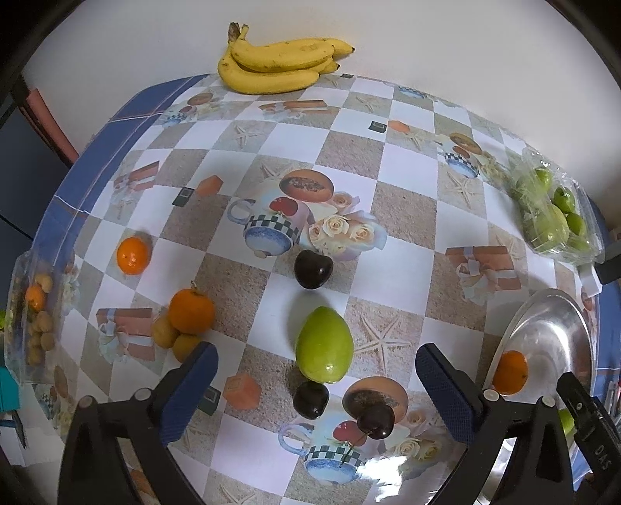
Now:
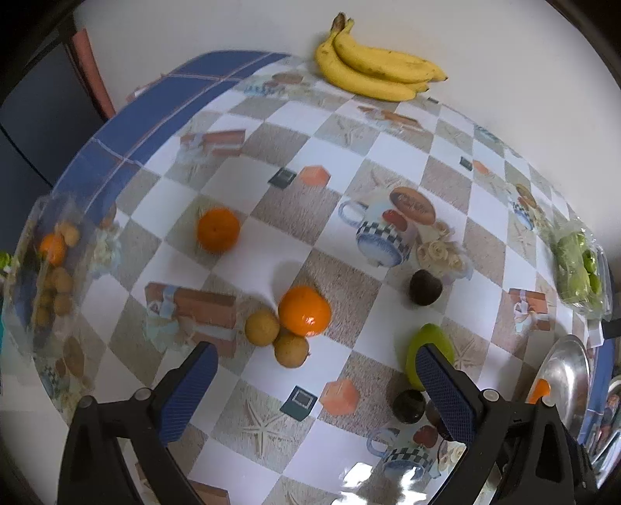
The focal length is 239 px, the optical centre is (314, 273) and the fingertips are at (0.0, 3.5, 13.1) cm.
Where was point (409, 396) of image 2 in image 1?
[307, 388]
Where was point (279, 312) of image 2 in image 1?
[169, 316]
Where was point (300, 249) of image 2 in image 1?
[196, 257]
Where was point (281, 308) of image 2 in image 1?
[169, 312]
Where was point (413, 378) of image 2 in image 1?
[306, 369]
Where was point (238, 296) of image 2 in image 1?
[153, 308]
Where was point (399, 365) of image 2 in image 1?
[295, 356]
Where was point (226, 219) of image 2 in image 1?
[134, 246]
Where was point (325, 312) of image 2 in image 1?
[206, 309]
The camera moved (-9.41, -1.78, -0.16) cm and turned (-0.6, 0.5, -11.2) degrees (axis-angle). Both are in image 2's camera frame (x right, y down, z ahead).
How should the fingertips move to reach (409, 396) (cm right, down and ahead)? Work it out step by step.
Same point in image 1: (307, 388)
Lens distortion: too large to triangulate
Depth by eye ≈ 15.2 cm
Right of the camera ≈ 7.1 cm
Down from the camera ≈ 9.2 cm
From the fingertips = (right, down, depth) - fingertips = (7.1, 9.2, 15.2) - (0.0, 3.5, 13.1) = (7.1, 5.7, 2.1) cm
Between the fingers? no
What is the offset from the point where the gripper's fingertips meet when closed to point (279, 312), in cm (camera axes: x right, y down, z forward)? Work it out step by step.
Same point in image 1: (169, 316)
Lens distortion: too large to triangulate
Depth by eye ≈ 15.8 cm
Right of the camera = (x - centre x) × depth / focal length = (279 - 314) × 15.8 / 239 = -2.3 cm
Down from the camera = (y - centre y) × depth / focal length = (312 - 273) × 15.8 / 239 = 2.6 cm
From the fingertips = (right, down, depth) - fingertips = (-2.3, 2.6, 15.8) - (0.0, 3.5, 13.1) = (-2.3, -0.9, 2.7) cm
Between the fingers? no
